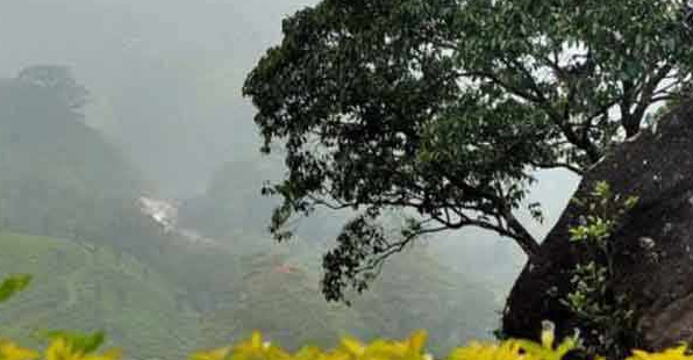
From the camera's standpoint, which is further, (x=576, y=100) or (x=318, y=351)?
(x=576, y=100)

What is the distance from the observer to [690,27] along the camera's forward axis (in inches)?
525

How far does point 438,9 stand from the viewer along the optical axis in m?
13.5

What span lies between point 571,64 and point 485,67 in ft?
4.74

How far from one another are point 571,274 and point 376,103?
19.8ft

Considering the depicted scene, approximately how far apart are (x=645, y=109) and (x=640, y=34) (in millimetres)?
2114

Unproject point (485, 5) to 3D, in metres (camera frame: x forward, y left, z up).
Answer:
(13.11, -2.07, 2.64)

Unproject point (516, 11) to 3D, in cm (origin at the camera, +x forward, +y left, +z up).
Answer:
(1266, -244, 245)

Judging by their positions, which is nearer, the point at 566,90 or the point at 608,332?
the point at 608,332

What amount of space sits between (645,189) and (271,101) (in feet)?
23.2

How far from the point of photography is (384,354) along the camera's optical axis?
2.65 meters

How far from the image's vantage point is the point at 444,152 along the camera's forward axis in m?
12.6

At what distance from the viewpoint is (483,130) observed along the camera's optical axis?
13.0 metres

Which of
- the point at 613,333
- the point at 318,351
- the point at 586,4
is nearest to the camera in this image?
the point at 318,351

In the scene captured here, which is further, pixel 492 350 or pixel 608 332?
pixel 608 332

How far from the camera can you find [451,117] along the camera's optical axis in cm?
1267

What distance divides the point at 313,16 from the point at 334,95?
1.36m

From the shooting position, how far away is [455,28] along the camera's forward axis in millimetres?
13255

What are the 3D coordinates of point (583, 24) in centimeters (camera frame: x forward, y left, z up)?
(1263, -336, 223)

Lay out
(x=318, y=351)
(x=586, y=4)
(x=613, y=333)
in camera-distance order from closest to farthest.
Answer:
(x=318, y=351), (x=613, y=333), (x=586, y=4)

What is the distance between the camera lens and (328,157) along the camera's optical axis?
1481 cm

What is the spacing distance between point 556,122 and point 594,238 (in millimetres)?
5843

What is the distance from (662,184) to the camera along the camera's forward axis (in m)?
8.29
